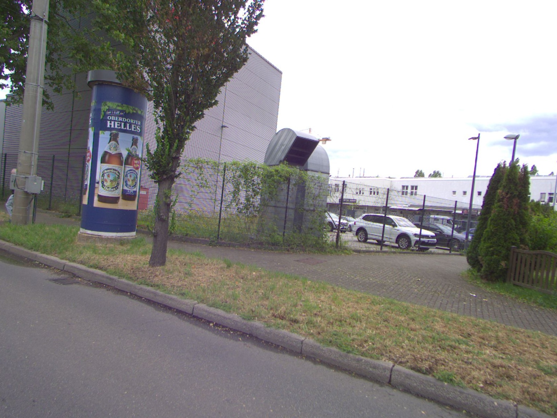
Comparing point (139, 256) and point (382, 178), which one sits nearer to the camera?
point (139, 256)

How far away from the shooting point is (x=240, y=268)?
7439mm

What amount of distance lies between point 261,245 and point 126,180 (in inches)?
191

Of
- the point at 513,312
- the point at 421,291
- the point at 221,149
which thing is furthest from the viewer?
the point at 221,149

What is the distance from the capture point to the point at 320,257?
1147 centimetres

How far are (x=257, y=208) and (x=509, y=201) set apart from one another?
7365 mm

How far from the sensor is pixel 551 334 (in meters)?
5.59

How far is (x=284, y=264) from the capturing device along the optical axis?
937 centimetres

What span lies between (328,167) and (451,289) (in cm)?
705

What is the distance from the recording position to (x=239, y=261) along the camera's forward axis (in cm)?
903

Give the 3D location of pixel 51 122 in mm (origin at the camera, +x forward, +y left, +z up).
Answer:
(21439, 14411, 5278)

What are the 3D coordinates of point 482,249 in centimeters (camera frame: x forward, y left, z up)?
(1026, -597, -114)

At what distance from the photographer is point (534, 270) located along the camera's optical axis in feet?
29.0

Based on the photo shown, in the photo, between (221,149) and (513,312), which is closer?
(513,312)

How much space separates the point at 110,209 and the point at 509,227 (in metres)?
10.6

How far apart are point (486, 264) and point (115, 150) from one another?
1047 cm

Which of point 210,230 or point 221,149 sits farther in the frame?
point 221,149

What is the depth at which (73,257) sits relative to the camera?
6918 mm

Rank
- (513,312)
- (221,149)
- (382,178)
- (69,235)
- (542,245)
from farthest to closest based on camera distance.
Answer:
(382,178)
(221,149)
(542,245)
(69,235)
(513,312)

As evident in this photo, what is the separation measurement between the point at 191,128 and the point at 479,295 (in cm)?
749

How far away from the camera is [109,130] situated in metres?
8.39

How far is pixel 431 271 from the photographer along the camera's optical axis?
11.4 metres

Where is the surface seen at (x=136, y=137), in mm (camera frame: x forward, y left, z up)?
(8841, 3676, 1797)
